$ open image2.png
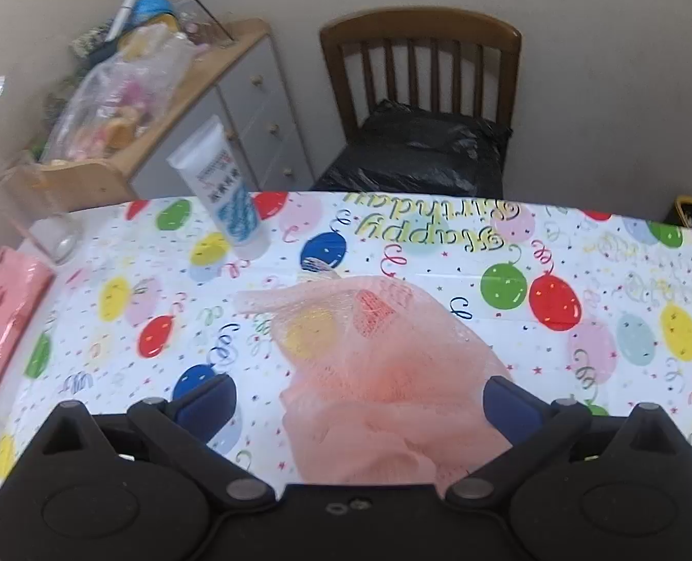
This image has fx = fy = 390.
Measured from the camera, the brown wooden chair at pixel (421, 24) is 663 mm away.
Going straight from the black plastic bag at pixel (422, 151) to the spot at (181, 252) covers 561 mm.
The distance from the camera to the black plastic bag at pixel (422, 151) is 742 mm.
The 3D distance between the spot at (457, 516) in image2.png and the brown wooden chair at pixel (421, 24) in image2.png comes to 851 mm.
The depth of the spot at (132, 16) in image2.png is 593 mm.
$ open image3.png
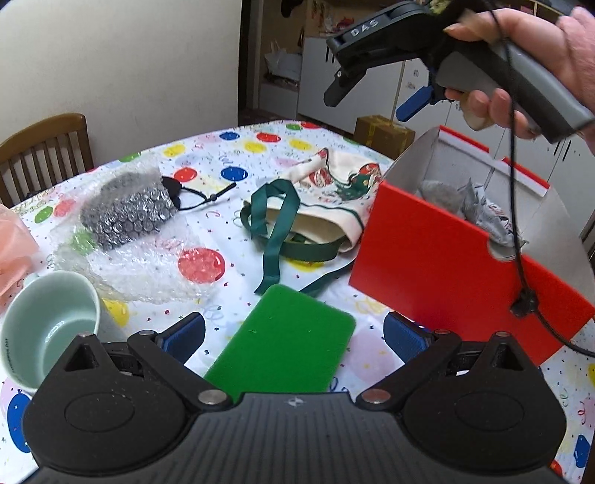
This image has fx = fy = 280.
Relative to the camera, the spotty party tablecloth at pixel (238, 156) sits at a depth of 411 mm.
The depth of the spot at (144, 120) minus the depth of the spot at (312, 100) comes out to -1333 mm.
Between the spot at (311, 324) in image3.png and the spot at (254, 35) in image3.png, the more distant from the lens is the spot at (254, 35) in image3.png.
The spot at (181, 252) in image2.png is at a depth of 339 mm.
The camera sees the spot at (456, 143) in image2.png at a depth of 726 mm.
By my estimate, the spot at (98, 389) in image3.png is 49 mm from the camera.
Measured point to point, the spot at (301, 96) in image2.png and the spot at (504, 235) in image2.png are 795 mm apart.
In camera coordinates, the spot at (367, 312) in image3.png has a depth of 224 mm.
